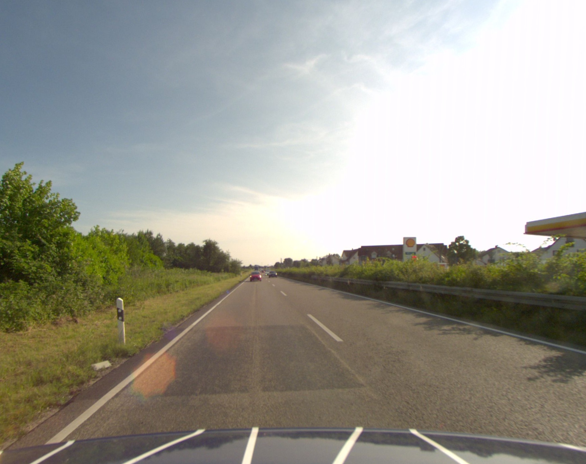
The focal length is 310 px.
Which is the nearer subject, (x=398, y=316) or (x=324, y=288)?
(x=398, y=316)

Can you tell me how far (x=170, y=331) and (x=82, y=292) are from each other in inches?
196

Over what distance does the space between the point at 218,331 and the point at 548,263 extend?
10.8 metres

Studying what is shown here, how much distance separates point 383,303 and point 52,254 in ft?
46.5

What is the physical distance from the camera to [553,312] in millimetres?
7353

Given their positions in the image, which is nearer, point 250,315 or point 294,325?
point 294,325

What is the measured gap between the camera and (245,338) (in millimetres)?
7235

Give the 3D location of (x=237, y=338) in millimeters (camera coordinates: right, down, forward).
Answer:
(-1424, 2653, 7300)

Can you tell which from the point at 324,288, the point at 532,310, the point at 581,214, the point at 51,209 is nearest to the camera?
the point at 532,310

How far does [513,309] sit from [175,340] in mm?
8648

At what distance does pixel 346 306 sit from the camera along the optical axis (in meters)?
12.9

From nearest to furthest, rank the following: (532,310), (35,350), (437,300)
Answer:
(35,350) → (532,310) → (437,300)

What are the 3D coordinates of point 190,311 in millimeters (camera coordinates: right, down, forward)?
(-4300, 3256, 11962)

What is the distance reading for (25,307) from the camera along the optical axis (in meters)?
8.70

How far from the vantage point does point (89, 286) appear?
12.3 meters

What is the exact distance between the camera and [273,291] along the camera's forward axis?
22730 millimetres

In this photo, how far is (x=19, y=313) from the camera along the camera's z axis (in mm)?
7672

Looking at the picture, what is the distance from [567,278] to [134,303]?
16495mm

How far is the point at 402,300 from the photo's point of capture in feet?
43.2

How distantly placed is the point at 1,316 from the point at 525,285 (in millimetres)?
14414

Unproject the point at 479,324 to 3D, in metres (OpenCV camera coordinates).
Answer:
(5.01, 2.56, 8.83)

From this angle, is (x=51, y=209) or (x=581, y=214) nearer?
(x=51, y=209)

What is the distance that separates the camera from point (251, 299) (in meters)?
16.9
